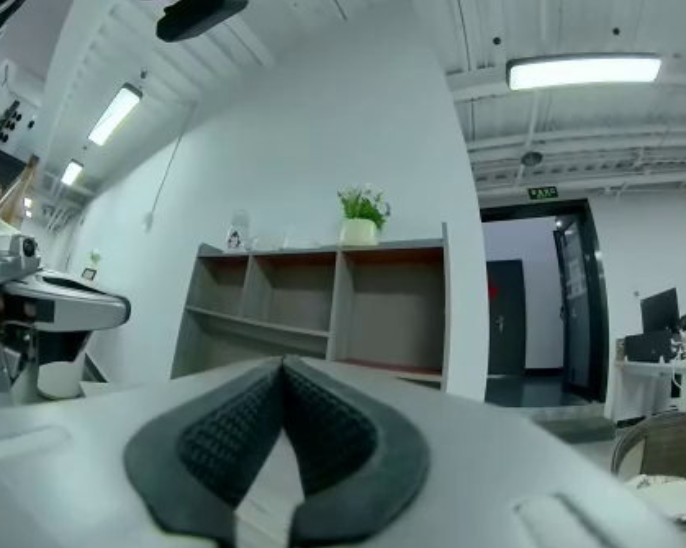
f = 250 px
**Question:** Estimate the camera's range to point (117,58). Answer in meters.
**Answer:** 0.997 m.

**Question:** Compute the depth difference, point (498,367) minus point (148,190). Answer in meters.
**Answer:** 2.652 m.

**Question:** Could you tell me how far apart point (485,167) and point (498,367) really are? Answer in meters.
**Answer:** 3.449 m.

**Question:** Camera-to-point (485,167) range? Answer in meters.
**Answer:** 2.415 m.

**Question:** Which one is farther, camera-wise: point (305,386) or point (270,341)?
**Answer:** Point (270,341).

